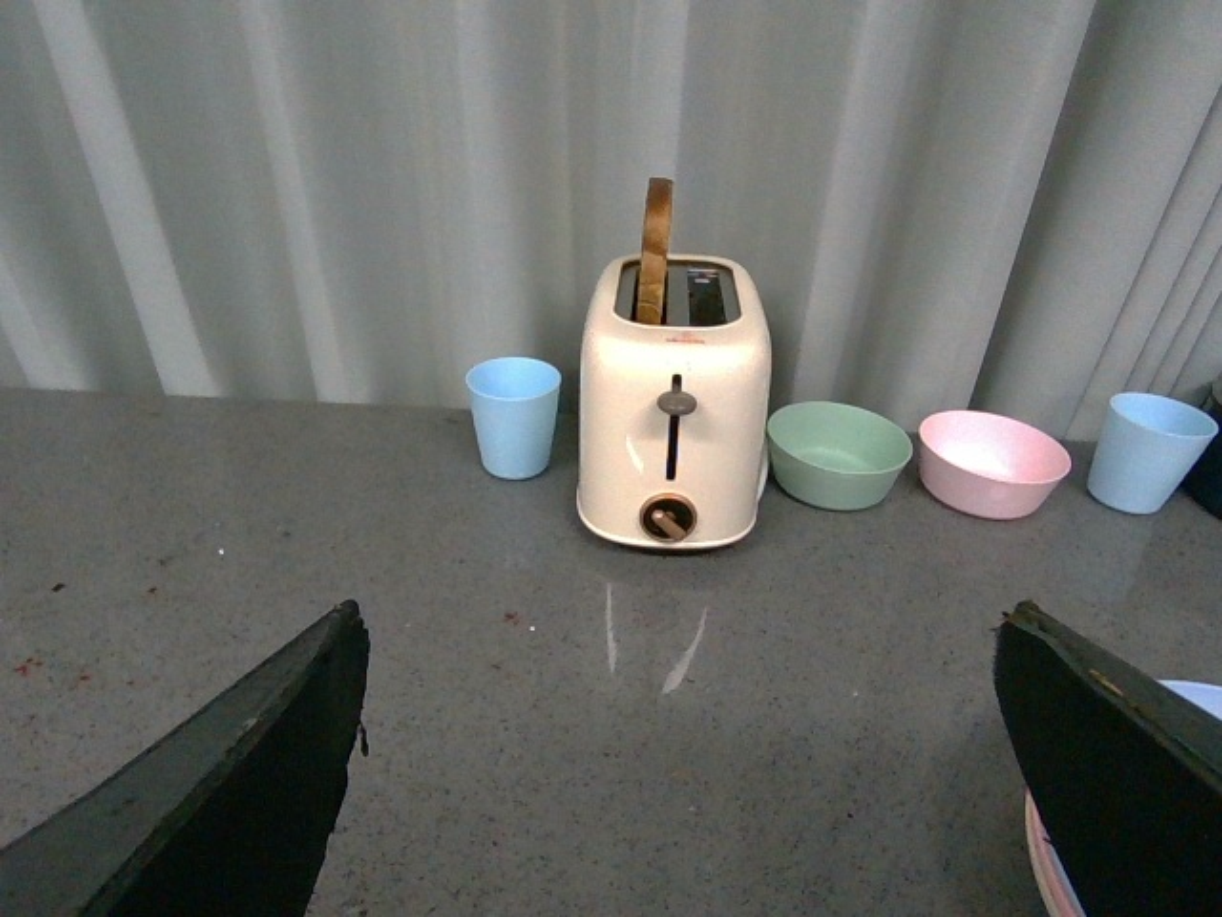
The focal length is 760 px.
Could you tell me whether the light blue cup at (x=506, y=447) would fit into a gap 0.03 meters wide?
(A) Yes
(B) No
(B)
